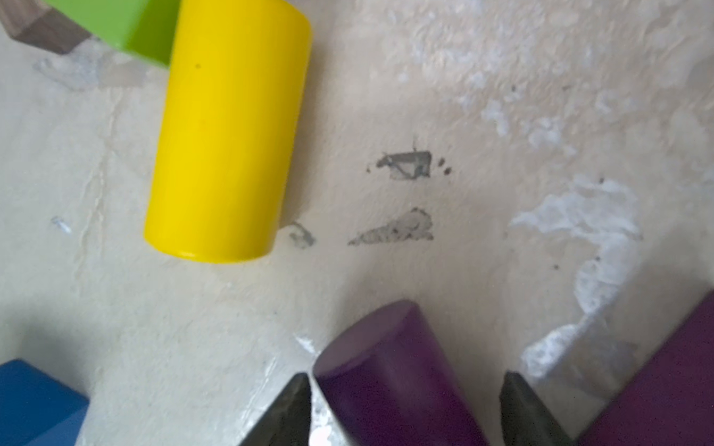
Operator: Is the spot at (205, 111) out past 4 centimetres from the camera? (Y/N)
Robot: Y
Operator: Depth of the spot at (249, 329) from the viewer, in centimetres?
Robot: 12.2 centimetres
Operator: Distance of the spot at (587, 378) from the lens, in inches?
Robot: 3.8 inches
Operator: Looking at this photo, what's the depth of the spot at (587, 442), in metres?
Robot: 0.092 metres
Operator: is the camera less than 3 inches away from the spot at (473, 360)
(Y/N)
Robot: N
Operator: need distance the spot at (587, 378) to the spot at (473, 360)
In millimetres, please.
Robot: 32 millimetres
